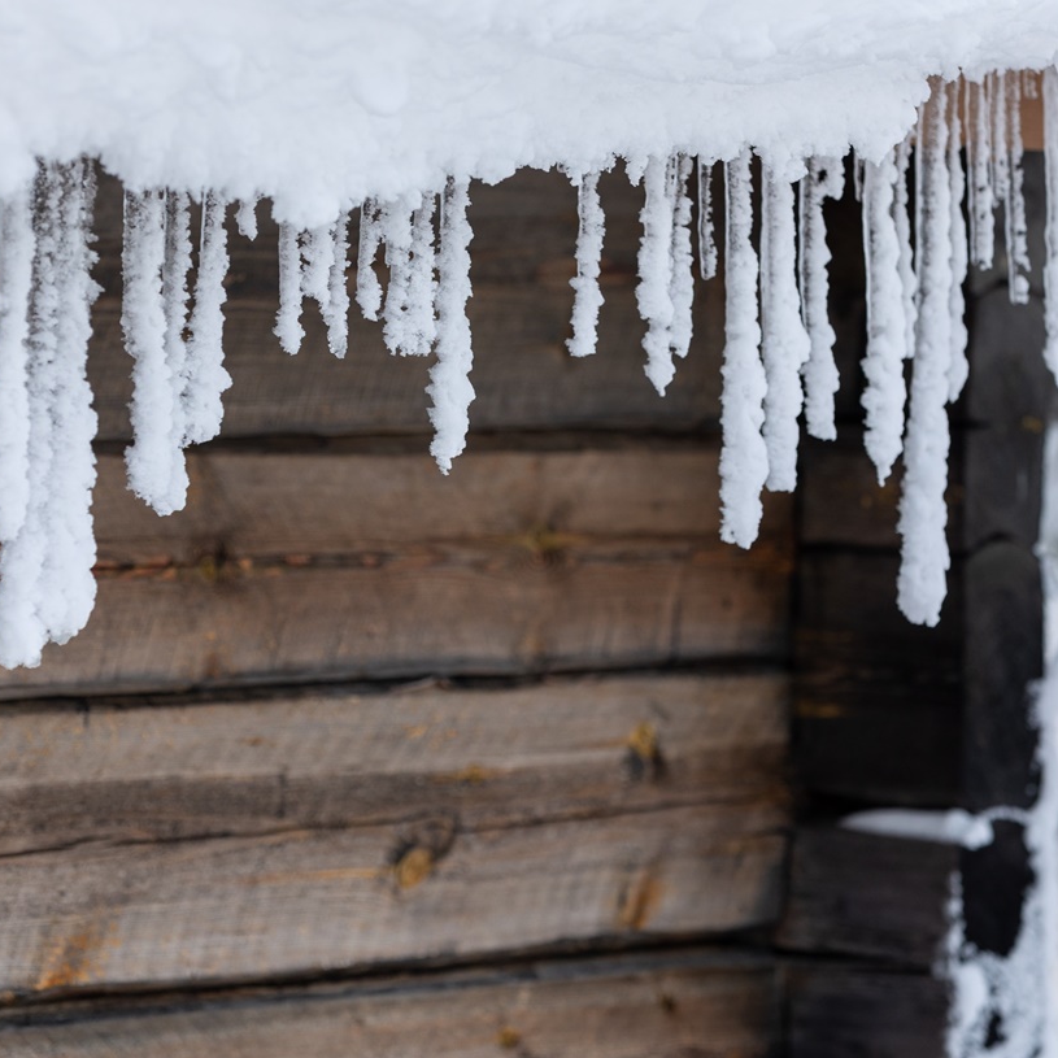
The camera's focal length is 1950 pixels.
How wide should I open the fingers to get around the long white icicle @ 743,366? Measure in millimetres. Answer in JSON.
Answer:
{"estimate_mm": 24}
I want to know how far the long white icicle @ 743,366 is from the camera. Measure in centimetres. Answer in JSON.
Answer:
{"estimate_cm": 125.4}
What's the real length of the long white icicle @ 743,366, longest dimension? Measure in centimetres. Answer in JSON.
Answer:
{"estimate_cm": 24.9}
